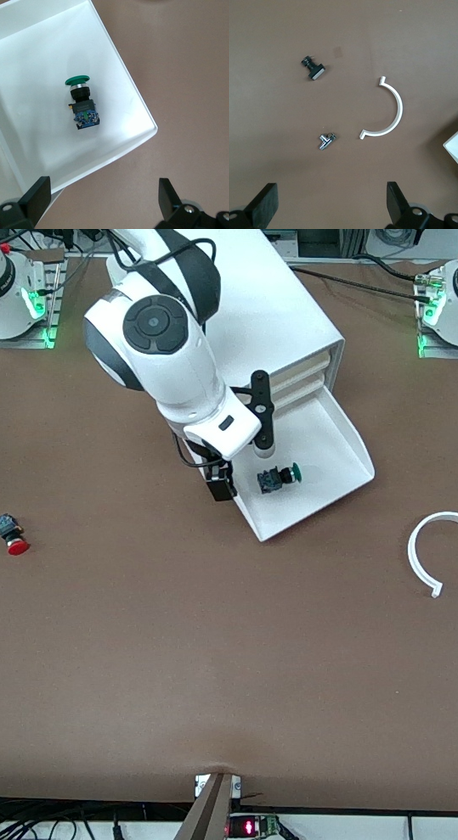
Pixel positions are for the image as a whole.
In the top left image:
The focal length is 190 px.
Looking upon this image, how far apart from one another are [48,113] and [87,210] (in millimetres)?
208

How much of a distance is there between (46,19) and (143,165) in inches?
12.85

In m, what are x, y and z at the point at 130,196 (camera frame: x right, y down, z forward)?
(0.031, 0.165, 0.368)

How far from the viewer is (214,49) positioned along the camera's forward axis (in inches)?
15.38

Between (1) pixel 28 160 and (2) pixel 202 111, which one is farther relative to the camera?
(2) pixel 202 111

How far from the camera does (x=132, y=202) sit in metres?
0.367

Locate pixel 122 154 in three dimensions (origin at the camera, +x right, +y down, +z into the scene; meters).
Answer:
(0.012, 0.059, 0.273)

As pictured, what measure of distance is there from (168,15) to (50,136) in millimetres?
347

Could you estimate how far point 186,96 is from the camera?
0.383 m

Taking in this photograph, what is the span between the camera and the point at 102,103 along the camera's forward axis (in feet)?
1.020

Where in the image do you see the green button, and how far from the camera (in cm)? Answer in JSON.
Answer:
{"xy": [81, 102], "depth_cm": 28.2}

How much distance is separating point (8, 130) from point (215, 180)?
1.317 feet

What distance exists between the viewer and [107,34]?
1.054ft

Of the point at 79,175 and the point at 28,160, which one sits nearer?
the point at 79,175

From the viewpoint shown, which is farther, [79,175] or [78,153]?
[78,153]

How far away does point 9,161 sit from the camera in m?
0.301

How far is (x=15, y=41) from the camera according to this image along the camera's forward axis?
0.320 metres

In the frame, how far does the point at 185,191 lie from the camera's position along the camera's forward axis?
368 millimetres
